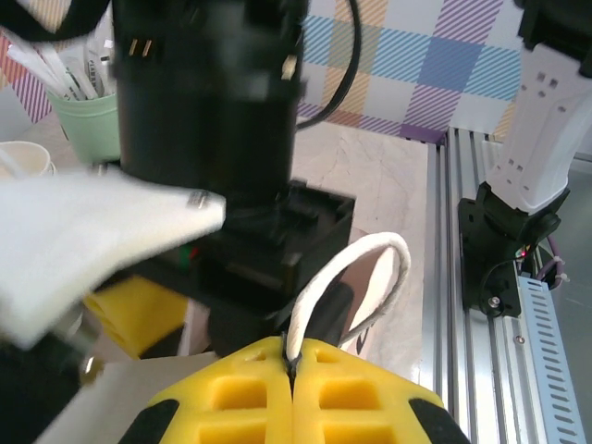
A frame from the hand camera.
| depth separation the point at <240, 99> to the point at <52, 124> (inches) | 22.0 |
| depth reading for the point at <90, 151> (inches) | 19.6 |
| front-most of the point at <528, 294>, the point at <73, 339> | point at <73, 339> |
| sensor-to-point at <263, 253> distance (inches) | 3.7 |
| the point at <538, 202> to the point at <240, 99> dist (inches) | 15.4 |
| the point at <538, 202> depth (from camera) (inches) | 14.8 |
